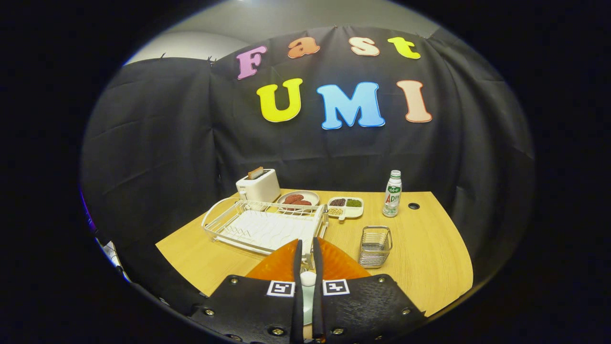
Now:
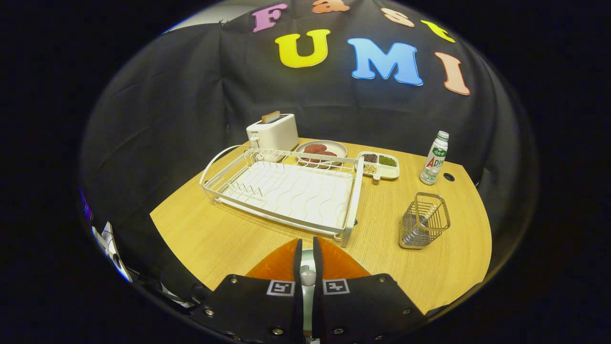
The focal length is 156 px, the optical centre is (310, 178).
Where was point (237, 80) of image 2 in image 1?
[226, 134]
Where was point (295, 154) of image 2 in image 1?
[275, 205]
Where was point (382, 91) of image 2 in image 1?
[349, 138]
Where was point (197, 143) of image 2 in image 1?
[194, 189]
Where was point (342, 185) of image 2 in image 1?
[311, 226]
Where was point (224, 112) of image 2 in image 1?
[217, 163]
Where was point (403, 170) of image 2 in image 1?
[367, 209]
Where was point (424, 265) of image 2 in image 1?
hidden
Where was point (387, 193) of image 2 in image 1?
[351, 229]
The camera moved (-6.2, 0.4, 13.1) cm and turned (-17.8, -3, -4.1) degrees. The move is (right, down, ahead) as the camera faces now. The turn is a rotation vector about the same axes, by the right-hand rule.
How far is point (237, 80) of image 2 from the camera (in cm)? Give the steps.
In image 1: (226, 134)
Lens distortion: too large to triangulate
Depth ~ 68.8 cm
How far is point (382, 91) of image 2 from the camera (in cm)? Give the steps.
In image 1: (349, 138)
Lens distortion: too large to triangulate
Depth ~ 55.7 cm
